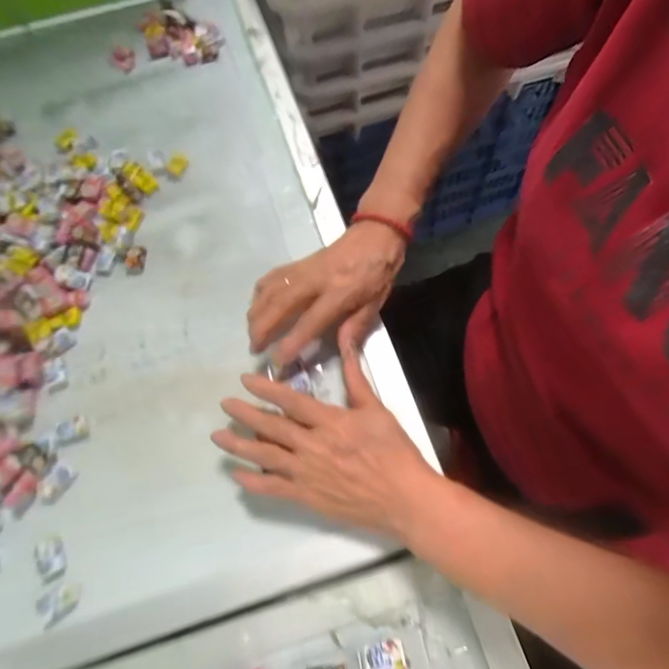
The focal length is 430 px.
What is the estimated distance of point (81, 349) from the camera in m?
0.39

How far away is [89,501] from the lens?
331 mm

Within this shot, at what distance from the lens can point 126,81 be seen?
53.4 cm

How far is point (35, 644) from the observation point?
0.977 ft

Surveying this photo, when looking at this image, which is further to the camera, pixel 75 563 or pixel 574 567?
pixel 75 563

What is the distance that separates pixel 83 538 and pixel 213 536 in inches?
3.89

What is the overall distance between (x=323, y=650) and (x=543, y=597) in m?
0.15

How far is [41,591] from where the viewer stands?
1.006ft

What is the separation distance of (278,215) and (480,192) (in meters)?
0.92

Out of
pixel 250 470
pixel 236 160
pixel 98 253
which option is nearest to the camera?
pixel 250 470

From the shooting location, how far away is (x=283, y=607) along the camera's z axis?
301 mm

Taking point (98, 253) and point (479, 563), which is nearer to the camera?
point (479, 563)

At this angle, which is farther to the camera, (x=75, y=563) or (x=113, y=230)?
(x=113, y=230)

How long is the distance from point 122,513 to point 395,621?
216 mm

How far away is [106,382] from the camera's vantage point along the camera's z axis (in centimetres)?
37.3

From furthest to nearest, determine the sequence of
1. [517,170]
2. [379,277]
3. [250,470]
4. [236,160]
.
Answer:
[517,170] → [236,160] → [379,277] → [250,470]

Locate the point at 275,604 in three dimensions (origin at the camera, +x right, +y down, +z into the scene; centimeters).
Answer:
(-4.2, 19.1, 30.1)

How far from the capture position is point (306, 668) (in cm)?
28.0

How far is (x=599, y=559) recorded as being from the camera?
0.23 m

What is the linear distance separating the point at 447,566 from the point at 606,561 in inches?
3.32

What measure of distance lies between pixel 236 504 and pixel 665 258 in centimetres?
30.6

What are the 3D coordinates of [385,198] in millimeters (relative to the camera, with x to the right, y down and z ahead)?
(42, -112, 352)

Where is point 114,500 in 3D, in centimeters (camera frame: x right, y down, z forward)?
(-17.1, 12.9, 33.1)
